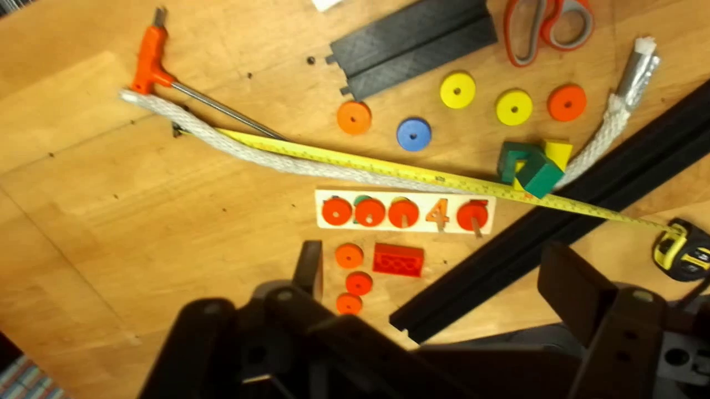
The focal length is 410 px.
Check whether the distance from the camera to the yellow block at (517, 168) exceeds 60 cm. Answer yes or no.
no
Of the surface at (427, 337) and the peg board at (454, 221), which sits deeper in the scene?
the surface at (427, 337)
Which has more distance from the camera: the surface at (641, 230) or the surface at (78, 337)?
the surface at (78, 337)
